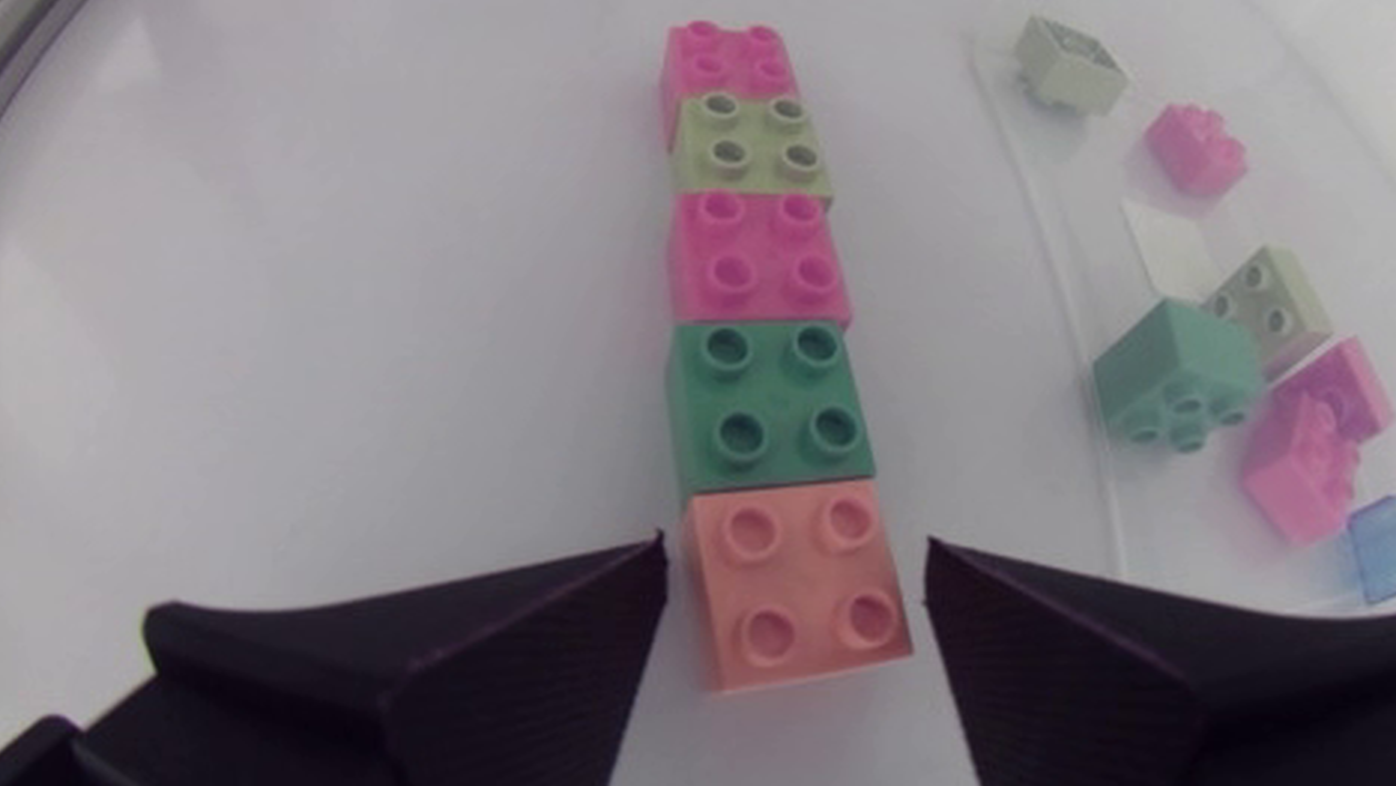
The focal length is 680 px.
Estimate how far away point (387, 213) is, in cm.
13.4
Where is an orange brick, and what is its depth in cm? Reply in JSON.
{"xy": [787, 548], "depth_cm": 10.5}
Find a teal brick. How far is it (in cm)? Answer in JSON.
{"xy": [760, 390], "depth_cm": 11.8}
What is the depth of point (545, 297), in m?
0.136
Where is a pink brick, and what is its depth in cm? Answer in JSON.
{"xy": [754, 255], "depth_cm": 13.2}
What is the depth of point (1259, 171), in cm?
27.6
